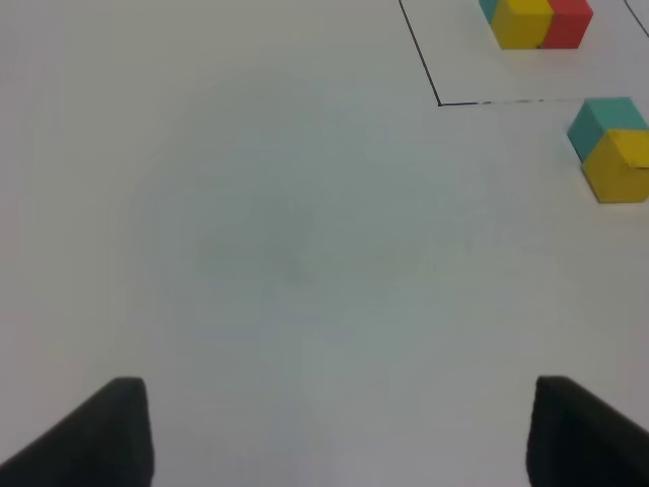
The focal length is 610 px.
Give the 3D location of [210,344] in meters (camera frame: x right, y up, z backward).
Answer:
(-0.069, -0.063, -0.376)

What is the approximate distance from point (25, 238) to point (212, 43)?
9.56 inches

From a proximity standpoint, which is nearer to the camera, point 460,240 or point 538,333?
point 538,333

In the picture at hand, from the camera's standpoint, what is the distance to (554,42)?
572 mm

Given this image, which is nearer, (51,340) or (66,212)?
(51,340)

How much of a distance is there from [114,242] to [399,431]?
0.222 m

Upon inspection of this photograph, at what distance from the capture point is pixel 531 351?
0.388m

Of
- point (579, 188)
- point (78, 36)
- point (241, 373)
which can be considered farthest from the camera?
point (78, 36)

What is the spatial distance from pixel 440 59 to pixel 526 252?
0.215 meters

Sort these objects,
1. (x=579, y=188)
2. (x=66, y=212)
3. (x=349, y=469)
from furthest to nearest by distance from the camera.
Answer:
(x=579, y=188)
(x=66, y=212)
(x=349, y=469)

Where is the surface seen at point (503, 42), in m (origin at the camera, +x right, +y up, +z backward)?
(0.165, 0.182, -0.571)

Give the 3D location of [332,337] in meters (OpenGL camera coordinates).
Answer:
(0.005, -0.060, -0.384)

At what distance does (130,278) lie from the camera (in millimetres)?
401

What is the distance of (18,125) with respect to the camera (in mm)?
476

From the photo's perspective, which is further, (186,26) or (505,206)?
(186,26)

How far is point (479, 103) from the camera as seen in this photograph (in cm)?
52.6

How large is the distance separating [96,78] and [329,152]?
8.05 inches

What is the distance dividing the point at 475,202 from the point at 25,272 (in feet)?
1.026

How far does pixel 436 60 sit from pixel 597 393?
1.047ft

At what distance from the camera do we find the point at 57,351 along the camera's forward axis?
14.44 inches

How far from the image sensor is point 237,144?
0.479 metres

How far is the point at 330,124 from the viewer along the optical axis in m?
0.500

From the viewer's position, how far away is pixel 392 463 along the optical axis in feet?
1.115
